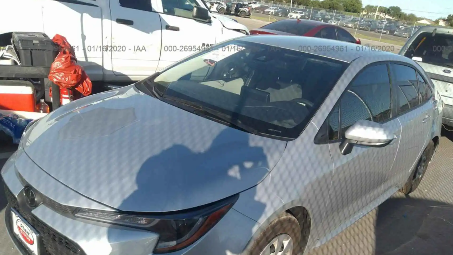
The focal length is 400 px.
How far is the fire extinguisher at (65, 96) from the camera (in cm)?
459.4
